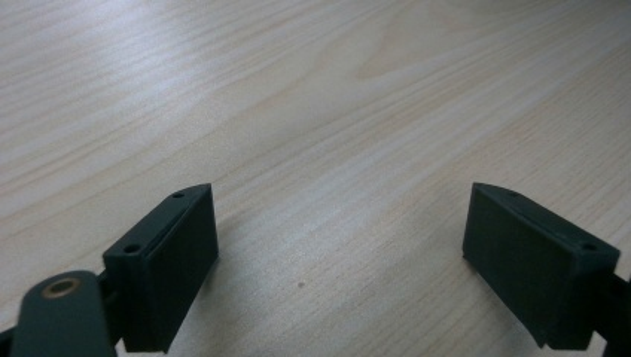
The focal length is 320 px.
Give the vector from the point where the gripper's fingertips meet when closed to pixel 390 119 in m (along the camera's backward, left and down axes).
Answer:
(-0.018, -0.021, -0.031)

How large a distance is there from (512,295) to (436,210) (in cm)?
4.2

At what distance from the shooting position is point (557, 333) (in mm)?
63

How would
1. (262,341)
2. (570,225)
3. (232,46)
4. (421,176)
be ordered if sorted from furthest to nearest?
(232,46) → (421,176) → (262,341) → (570,225)

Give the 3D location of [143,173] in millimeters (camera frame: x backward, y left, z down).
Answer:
(-118, 63, -2)

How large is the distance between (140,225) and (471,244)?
3.52 inches

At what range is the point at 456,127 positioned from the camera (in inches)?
5.11

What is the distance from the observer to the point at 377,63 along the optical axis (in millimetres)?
147

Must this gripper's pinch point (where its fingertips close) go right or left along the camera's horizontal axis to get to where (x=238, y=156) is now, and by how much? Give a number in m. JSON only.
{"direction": "left", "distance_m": 0.038}

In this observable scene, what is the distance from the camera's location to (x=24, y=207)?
0.111 meters

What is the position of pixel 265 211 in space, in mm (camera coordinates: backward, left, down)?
(-111, 17, 11)

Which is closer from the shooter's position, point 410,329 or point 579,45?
point 410,329

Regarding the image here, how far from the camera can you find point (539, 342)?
67mm

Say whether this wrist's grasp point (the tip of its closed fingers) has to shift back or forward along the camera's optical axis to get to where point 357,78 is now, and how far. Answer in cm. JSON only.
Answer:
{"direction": "forward", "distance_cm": 2.9}

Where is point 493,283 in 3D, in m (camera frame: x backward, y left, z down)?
(-0.081, -0.045, 0.026)

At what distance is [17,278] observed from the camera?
99 mm

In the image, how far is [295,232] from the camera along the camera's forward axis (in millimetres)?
108

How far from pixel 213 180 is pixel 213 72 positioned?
0.182ft

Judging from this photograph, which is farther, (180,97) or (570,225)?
(180,97)

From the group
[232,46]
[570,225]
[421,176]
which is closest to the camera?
[570,225]

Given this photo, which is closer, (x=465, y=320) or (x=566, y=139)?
(x=465, y=320)

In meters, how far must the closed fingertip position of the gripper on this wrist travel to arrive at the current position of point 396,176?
0.022

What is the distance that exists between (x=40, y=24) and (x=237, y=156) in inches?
5.10

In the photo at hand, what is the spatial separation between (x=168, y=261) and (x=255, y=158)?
0.199ft

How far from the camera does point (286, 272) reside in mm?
101

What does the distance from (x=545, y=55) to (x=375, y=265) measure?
0.133 meters

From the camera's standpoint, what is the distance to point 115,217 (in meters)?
0.109
